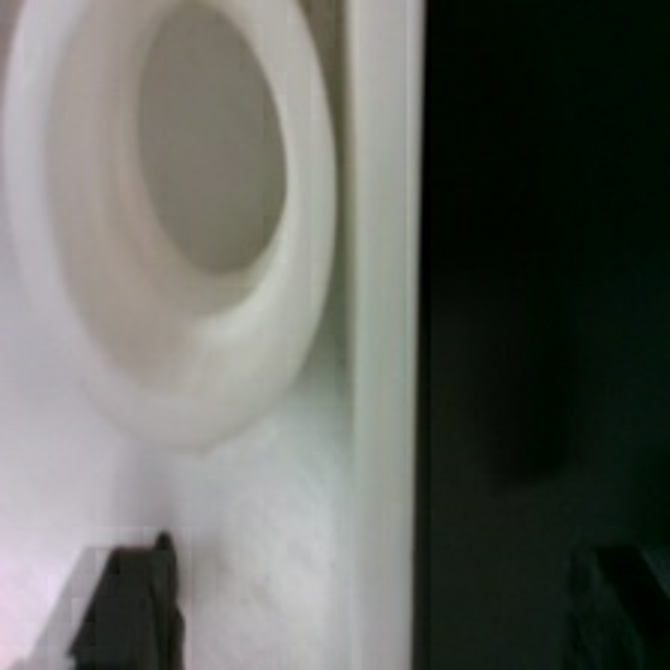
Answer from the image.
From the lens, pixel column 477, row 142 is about 82 millimeters away.
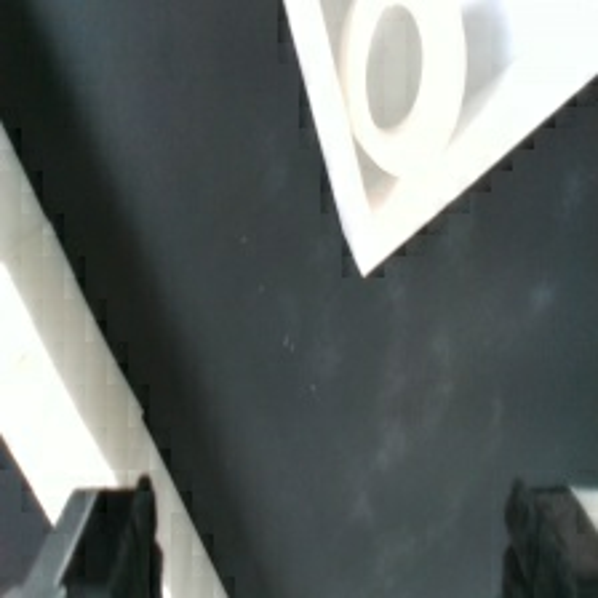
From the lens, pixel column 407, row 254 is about 162 millimeters away.
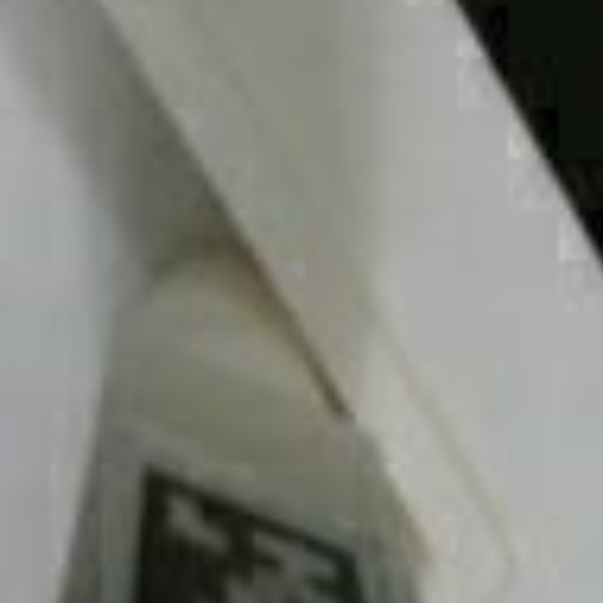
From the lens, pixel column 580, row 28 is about 146 millimeters away.
